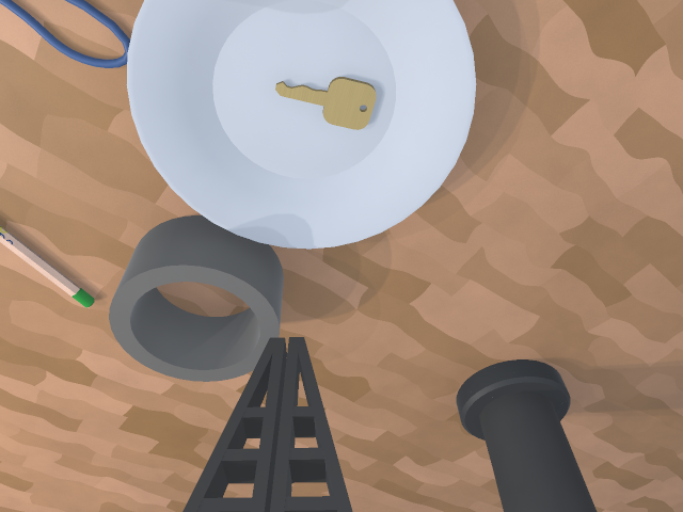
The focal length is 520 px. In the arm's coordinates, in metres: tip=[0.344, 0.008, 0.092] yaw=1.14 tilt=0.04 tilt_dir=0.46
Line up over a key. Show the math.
Key: pixel (337, 100)
Going straight down, the gripper lands at: (302, 108)
Gap right in the image: about 0.019 m
Gap up in the image: about 0.004 m
Image right, in the arm's axes = (cos(yaw), sin(yaw)) = (cos(1.14), sin(1.14)) = (0.418, 0.909)
Image up, in the arm's axes = (-sin(yaw), cos(yaw)) = (-0.909, 0.418)
Move = gap right * image right + gap up * image up = 0.019 * (0.418, 0.909) + 0.004 * (-0.909, 0.418) = (0.004, 0.019) m
Goal = tip + move = (0.344, 0.008) + (0.004, 0.019) = (0.348, 0.027) m
Distance to move = sqrt(0.004^2 + 0.019^2) = 0.019 m
Lined up to begin with (within 0.02 m)? 0.019 < 0.02, so yes
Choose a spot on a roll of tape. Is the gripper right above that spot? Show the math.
Roll of tape: pixel (183, 331)
Going straight down, the gripper lands at: (302, 108)
Gap right in the image: about -0.091 m
Gap up in the image: about -0.150 m
Image right, in the arm's axes = (cos(yaw), sin(yaw)) = (cos(1.14), sin(1.14)) = (0.418, 0.909)
Image up, in the arm's axes = (-sin(yaw), cos(yaw)) = (-0.909, 0.418)
Move = gap right * image right + gap up * image up = -0.091 * (0.418, 0.909) + (-0.150) * (-0.909, 0.418) = (0.098, -0.145) m
Goal = tip + move = (0.344, 0.008) + (0.098, -0.145) = (0.442, -0.137) m
Distance to move = sqrt(0.098^2 + (-0.145)^2) = 0.175 m
Lined up (within 0.02 m)? 0.175 >= 0.02, so no
